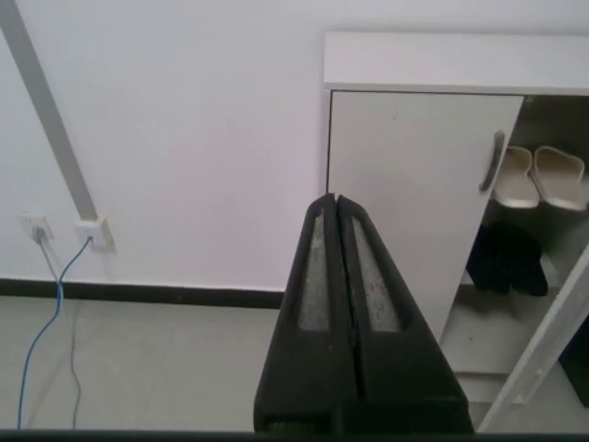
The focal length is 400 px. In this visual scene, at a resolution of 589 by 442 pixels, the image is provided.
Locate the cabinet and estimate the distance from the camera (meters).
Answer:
[501, 62], 0.645 meters

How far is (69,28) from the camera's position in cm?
84.5

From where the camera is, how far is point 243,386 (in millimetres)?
1138

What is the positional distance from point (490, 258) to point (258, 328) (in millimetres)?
718

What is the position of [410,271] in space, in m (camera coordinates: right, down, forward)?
(0.228, 0.100, 0.785)

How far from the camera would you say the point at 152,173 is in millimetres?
1051

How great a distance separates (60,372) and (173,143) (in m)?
0.766

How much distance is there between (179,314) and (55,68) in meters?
0.784

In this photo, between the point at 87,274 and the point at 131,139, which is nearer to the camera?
the point at 131,139

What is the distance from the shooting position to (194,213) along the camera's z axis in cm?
112.6

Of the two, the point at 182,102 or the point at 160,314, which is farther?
the point at 160,314

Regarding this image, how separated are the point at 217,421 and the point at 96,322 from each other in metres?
0.537

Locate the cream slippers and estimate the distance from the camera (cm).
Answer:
[538, 178], 77.0 cm

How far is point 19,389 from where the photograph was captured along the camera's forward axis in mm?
1138

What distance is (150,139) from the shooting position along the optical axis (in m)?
0.991

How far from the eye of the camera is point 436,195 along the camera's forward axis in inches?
26.57

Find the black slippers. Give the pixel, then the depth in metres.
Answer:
(506,257), 0.935 metres

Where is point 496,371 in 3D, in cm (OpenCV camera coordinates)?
(50.8, 37.8, 98.8)

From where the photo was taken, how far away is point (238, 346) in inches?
48.42

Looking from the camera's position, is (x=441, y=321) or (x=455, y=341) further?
(x=455, y=341)
